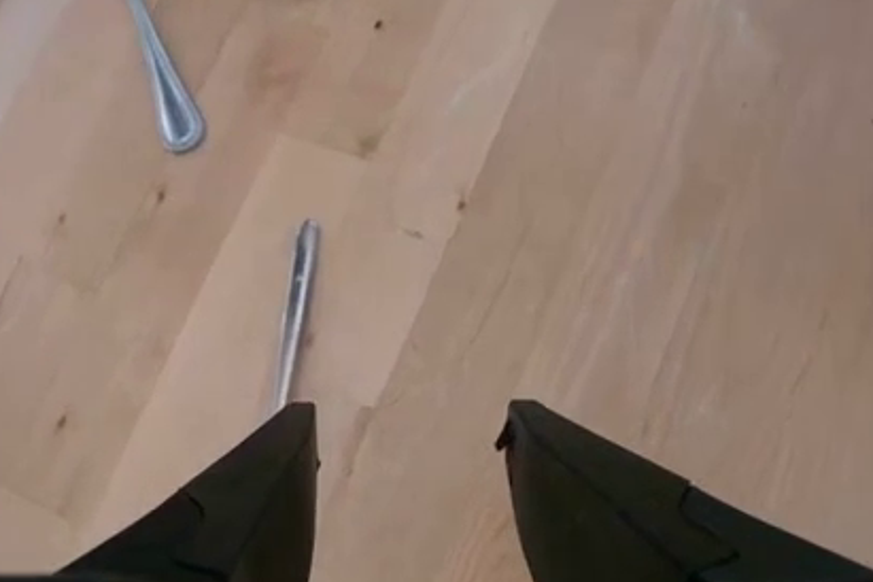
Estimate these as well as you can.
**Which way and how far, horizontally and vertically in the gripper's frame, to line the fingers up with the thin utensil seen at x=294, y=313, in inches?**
1.3 to the left / 1.6 down

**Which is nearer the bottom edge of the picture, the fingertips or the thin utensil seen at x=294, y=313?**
the fingertips

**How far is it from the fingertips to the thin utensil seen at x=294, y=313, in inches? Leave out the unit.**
7.4

